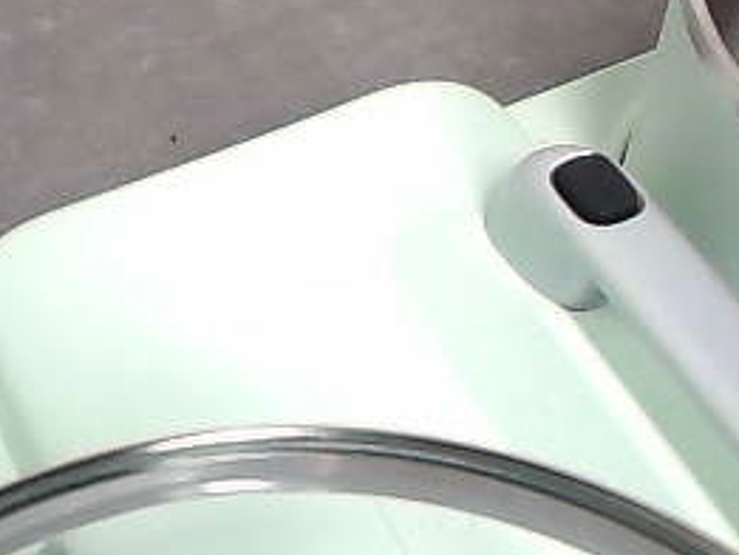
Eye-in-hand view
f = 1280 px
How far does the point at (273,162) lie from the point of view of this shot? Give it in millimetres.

359

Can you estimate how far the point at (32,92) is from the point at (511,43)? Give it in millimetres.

188

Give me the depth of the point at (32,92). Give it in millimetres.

496

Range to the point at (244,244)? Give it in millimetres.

341

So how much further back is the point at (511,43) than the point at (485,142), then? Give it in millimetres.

158

